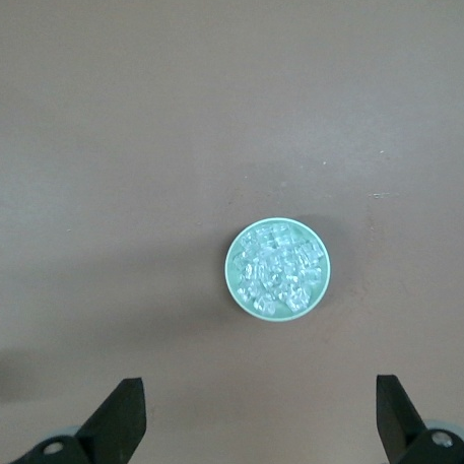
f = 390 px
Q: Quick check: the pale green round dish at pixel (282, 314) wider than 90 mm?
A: yes
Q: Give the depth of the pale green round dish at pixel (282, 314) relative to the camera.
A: Estimated at 52.3 cm.
